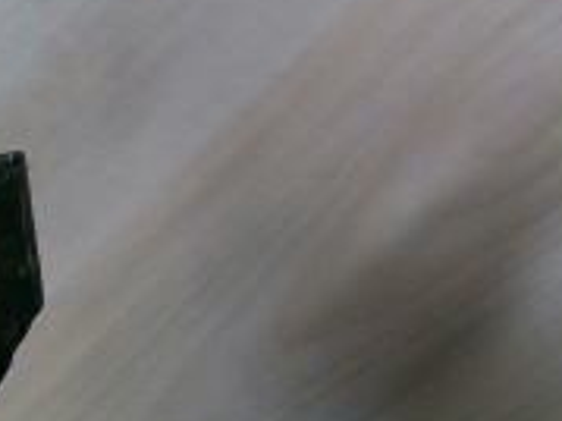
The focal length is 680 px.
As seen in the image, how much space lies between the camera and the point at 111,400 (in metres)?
0.142

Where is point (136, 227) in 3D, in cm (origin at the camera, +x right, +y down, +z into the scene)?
(-2.7, 0.3, 13.2)

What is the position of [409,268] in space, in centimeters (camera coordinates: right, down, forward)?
(2.4, 1.1, 12.8)

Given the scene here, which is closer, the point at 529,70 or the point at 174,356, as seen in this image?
the point at 529,70

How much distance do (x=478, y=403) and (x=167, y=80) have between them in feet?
0.281

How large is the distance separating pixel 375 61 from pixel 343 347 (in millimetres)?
55

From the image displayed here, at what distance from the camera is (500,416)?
133 millimetres

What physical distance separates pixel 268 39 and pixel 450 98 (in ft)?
0.112

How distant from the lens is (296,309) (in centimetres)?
13.3

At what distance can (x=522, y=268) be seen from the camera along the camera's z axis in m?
0.125

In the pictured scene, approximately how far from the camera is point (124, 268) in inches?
5.30

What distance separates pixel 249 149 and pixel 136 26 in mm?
30

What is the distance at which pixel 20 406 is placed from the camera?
0.476ft

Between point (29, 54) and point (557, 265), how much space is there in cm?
10.5

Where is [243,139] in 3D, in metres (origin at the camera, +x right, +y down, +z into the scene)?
(-0.007, -0.013, 0.125)

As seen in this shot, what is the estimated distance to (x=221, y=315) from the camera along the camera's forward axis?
0.442ft

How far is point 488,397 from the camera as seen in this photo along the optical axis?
132 mm

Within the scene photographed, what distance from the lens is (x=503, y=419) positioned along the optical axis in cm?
13.3
